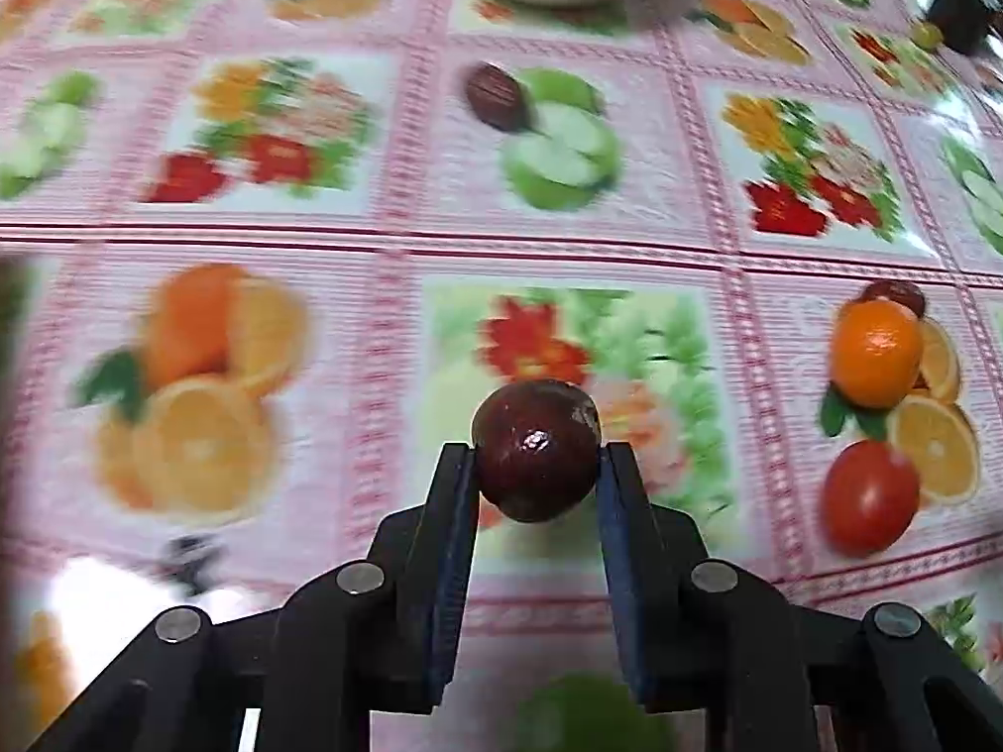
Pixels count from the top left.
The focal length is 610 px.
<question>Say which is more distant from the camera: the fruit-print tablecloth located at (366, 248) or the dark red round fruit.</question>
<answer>the fruit-print tablecloth</answer>
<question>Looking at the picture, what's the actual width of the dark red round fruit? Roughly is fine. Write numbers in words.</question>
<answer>one inch</answer>
